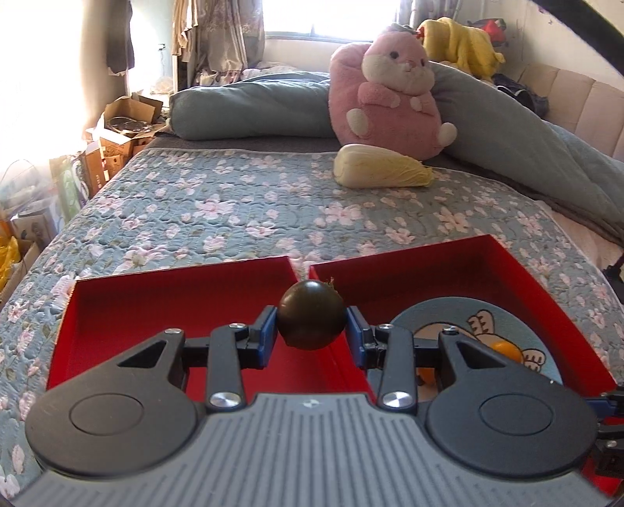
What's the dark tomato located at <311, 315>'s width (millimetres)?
34 mm
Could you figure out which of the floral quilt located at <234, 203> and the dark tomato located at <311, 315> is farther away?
the floral quilt
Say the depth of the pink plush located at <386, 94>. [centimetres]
59.4 cm
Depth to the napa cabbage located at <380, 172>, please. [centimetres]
51.3 cm
